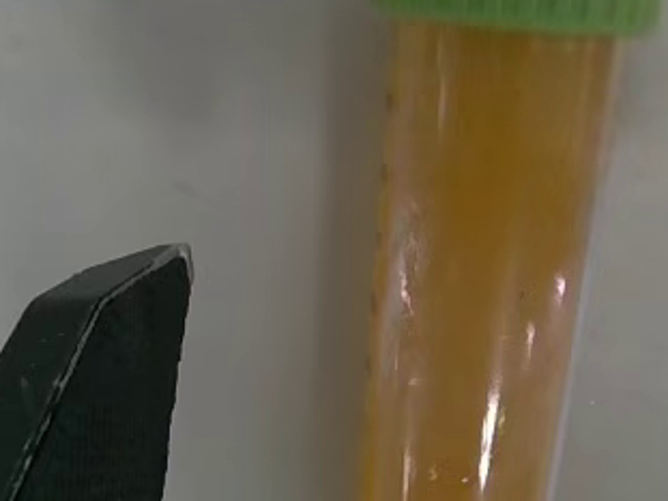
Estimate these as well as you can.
Q: Order the point at <56, 209> and the point at <591, 155> by distance to the camera: which is closest?
A: The point at <591, 155> is closer to the camera.
Q: Could you work out the distance between the point at <593, 115> and the yellow-orange tube at <490, 325> (cm)?
A: 3.0 cm
Q: What's the distance to the point at <151, 170> from the camera position (cm)?
A: The depth is 12.7 cm.
Q: From the camera, how far is the point at <593, 115> (cm)?
A: 10.4 cm, roughly.
